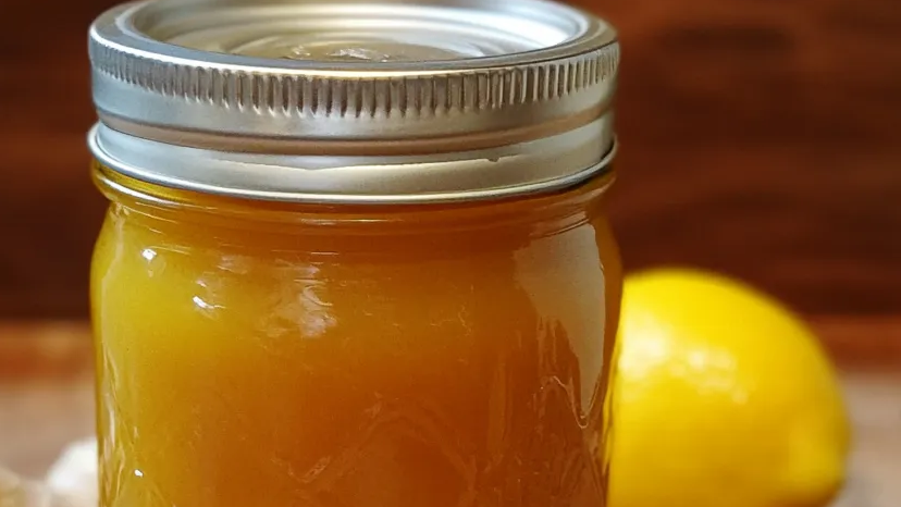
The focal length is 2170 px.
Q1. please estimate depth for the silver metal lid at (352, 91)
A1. ~280 mm

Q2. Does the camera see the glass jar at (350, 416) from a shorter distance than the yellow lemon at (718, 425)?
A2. yep

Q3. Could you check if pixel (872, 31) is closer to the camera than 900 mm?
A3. yep

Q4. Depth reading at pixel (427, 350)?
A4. ~292 mm

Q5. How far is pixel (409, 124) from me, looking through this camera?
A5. ~282 mm

